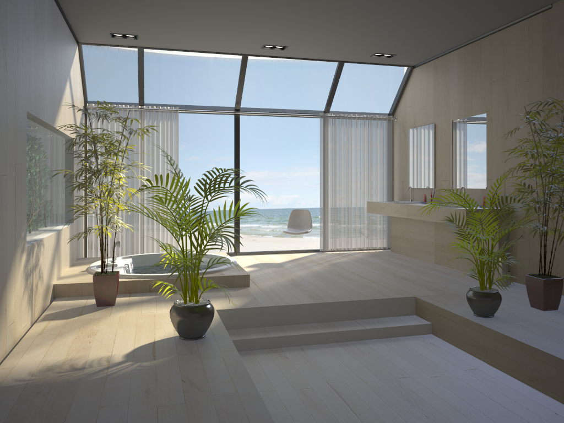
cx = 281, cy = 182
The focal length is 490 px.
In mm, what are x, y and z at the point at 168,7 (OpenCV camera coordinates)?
(-1110, -1700, 4757)

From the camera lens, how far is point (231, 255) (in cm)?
705

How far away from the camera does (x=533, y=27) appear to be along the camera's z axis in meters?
4.89

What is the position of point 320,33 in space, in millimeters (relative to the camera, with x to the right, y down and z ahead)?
(436, -1697, 5554)

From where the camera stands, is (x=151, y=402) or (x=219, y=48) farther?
(x=219, y=48)

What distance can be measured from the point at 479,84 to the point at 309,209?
40.0 feet

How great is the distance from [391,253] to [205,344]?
4637 millimetres

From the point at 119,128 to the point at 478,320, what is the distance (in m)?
4.99

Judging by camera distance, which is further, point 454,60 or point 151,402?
point 454,60

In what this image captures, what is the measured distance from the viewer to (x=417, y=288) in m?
4.82

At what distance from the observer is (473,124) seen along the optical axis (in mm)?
5795

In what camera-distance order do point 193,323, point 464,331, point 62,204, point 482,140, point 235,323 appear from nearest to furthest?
point 193,323
point 464,331
point 235,323
point 62,204
point 482,140

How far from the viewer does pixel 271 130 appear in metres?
17.6

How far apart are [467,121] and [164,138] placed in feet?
13.0

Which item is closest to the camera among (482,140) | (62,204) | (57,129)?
(57,129)

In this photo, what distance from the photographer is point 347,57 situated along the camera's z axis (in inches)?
261

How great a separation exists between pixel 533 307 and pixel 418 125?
3.46 meters

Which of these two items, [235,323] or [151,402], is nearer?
[151,402]

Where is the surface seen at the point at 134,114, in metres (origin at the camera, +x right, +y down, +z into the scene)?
(-2.00, -0.92, 6.63)

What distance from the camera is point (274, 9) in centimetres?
479

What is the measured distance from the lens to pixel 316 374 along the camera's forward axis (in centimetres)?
332

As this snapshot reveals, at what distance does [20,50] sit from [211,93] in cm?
1413

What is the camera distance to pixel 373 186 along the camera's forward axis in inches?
298
